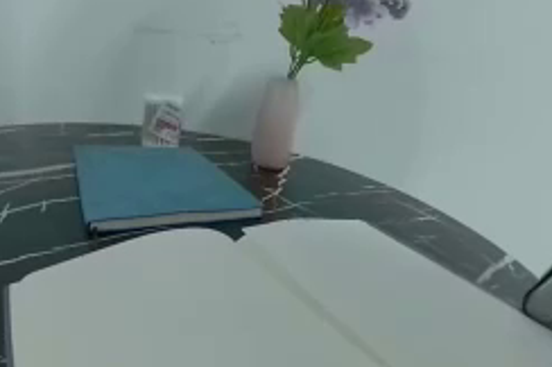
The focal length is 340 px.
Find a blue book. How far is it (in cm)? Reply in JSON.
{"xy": [134, 189], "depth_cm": 28.9}
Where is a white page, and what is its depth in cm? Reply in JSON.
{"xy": [462, 350], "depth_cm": 18.9}
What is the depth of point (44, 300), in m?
0.147
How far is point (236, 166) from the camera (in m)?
0.458
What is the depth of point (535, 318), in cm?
23.4
